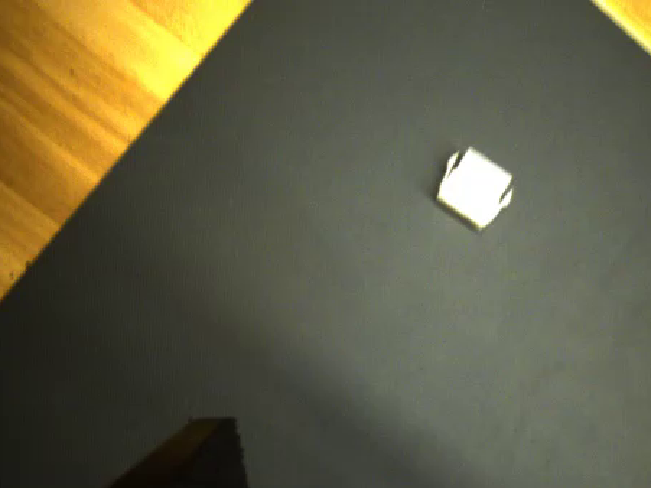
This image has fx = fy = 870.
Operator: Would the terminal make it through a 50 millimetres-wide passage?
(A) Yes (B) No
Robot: (A) Yes
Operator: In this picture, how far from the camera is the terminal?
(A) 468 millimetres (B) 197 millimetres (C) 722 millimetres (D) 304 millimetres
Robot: (D) 304 millimetres
